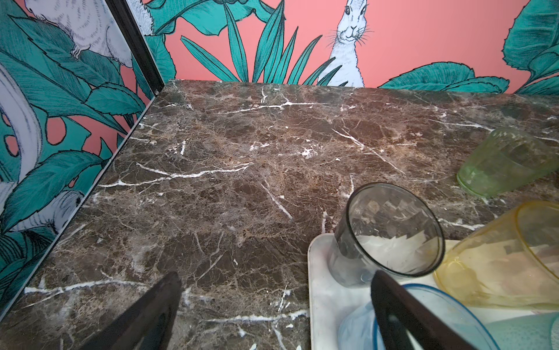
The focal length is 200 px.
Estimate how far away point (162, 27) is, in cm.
49.1
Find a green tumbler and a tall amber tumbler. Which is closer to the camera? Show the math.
Green tumbler: pixel (499, 153), depth ≈ 29.3 cm
Tall amber tumbler: pixel (499, 269), depth ≈ 19.3 cm
Comparison: 19.3 < 29.3
Closer to the camera: tall amber tumbler
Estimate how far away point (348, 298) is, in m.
0.263
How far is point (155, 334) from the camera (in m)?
0.080
